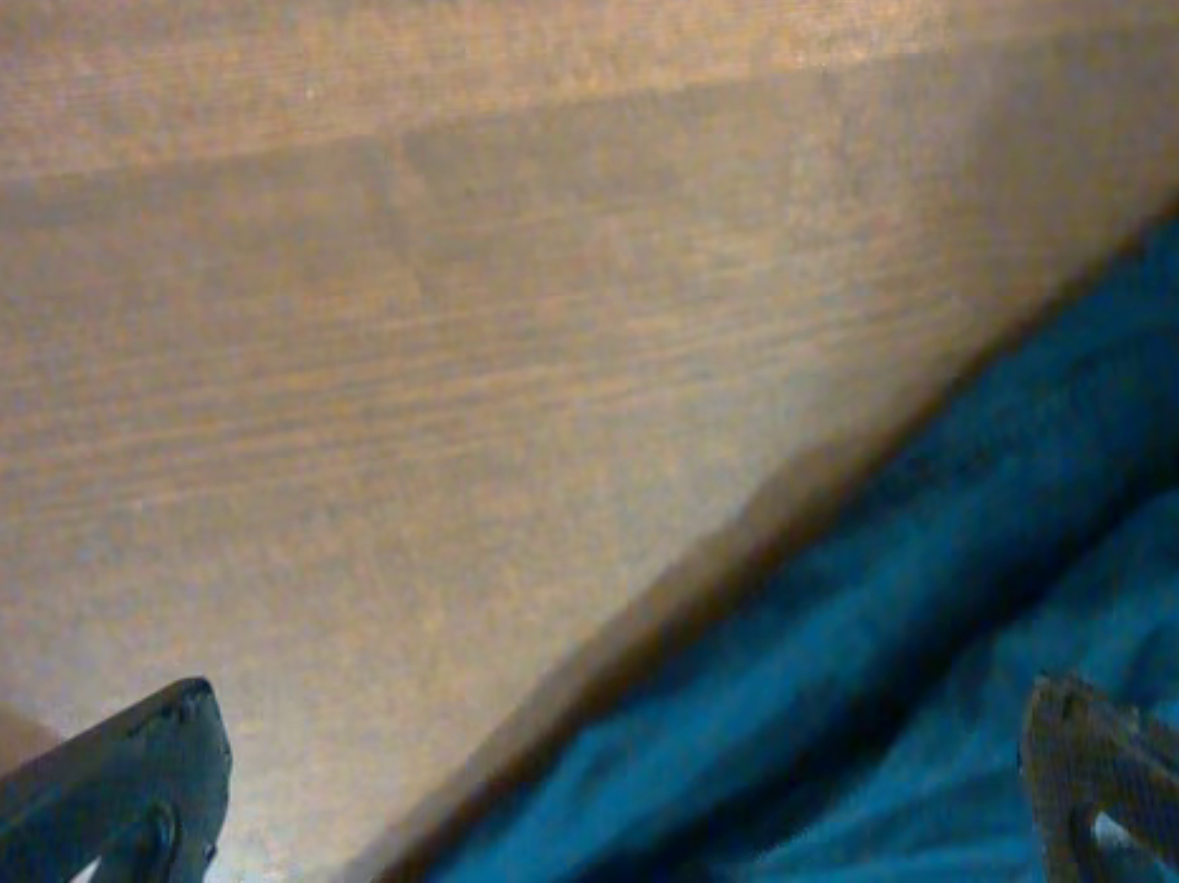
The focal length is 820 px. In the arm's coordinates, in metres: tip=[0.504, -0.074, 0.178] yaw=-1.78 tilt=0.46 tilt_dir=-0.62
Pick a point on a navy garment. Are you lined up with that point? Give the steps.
Navy garment: at (1147, 524)
Going straight down, the gripper lands at: (519, 508)
Offset right in the image ≈ 0.233 m
Offset up in the image ≈ -0.008 m
Image right, in the arm's axes = (cos(yaw), sin(yaw)) = (cos(-1.78), sin(-1.78)) = (-0.208, -0.978)
Image up, in the arm's axes = (-sin(yaw), cos(yaw)) = (0.978, -0.208)
Move = offset right × image right + offset up × image up = 0.233 × (-0.208, -0.978) + (-0.008) × (0.978, -0.208) = (-0.056, -0.226) m
Target = tip + move = (0.504, -0.074) + (-0.056, -0.226) = (0.448, -0.300) m
Length of the move = √((-0.056)² + (-0.226)²) = 0.233 m
Lined up (within 0.02 m)? 0.233 ≥ 0.02, so no
